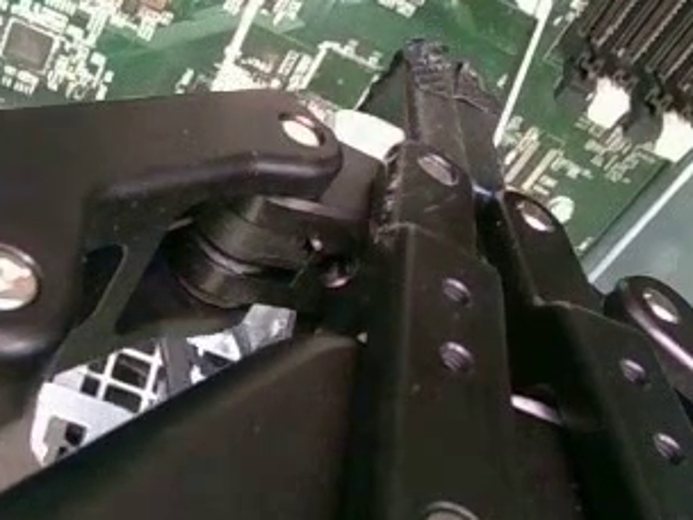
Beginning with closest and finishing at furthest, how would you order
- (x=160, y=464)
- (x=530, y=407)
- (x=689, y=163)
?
(x=160, y=464) < (x=530, y=407) < (x=689, y=163)

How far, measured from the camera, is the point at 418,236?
0.100 metres

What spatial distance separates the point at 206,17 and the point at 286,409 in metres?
0.160

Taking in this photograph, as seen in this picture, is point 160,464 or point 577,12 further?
point 577,12

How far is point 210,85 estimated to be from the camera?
9.04 inches

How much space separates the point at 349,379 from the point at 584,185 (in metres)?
0.178

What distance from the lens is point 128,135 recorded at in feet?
0.314

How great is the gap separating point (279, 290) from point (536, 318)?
0.031m

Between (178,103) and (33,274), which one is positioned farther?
(178,103)

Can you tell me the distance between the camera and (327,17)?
0.216 m

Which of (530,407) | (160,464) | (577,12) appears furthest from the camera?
(577,12)

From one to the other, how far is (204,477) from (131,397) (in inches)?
5.96

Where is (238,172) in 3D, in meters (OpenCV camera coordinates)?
(-0.012, -0.010, 0.102)

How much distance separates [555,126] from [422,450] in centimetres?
17.7

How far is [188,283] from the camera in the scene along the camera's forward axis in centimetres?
11.0

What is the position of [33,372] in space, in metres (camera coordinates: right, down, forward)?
(-0.024, 0.008, 0.070)

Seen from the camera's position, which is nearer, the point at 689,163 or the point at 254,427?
the point at 254,427

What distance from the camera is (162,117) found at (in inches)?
4.00

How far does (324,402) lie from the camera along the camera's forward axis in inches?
3.16

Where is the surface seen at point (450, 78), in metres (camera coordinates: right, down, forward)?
(0.018, -0.032, 0.155)

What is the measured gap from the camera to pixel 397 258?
0.311ft

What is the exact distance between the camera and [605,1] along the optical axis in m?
0.205

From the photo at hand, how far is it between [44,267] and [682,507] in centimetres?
5.7
